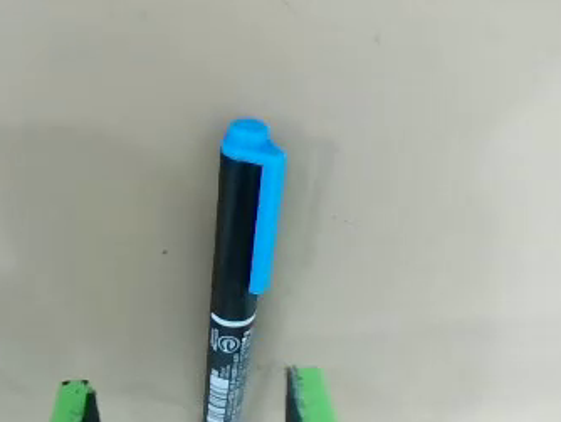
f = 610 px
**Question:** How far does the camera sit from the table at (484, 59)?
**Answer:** 4.8 inches

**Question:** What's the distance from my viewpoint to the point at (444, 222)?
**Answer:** 5.6 inches

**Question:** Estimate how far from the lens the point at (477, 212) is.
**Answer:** 5.6 inches

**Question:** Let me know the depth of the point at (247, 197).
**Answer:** 4.8 inches

